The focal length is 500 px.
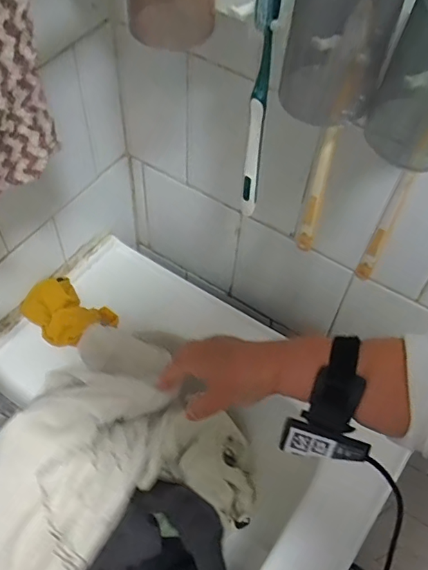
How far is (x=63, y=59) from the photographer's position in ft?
1.831

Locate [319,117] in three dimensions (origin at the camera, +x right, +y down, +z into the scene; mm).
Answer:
(65, -98, 352)

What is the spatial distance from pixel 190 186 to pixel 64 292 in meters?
0.209

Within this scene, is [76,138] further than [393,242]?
Yes

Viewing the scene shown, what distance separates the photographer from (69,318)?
61.8cm

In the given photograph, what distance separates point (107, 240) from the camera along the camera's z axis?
0.731 m

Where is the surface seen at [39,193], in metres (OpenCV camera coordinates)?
(-0.199, -0.093, 0.590)

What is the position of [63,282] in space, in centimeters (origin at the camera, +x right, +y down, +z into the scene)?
(-20.0, 0.6, 66.2)

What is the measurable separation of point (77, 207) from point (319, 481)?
51.4 centimetres

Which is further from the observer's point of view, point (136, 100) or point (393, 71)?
point (136, 100)

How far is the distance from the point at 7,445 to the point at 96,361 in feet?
0.530

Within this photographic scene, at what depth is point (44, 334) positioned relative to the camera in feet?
2.024

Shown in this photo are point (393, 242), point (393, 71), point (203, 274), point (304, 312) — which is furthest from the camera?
point (203, 274)

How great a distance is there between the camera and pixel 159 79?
607mm

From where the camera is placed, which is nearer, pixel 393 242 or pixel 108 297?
pixel 393 242

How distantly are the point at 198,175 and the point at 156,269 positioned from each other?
0.456 ft

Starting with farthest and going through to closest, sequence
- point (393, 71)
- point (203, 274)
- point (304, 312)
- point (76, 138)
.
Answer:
point (203, 274)
point (304, 312)
point (76, 138)
point (393, 71)

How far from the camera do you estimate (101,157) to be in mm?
663

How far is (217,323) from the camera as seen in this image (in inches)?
26.44

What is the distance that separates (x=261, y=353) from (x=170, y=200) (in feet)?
1.144

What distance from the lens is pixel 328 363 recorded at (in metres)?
0.385

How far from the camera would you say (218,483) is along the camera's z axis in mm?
539

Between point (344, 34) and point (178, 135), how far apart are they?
33.0 cm
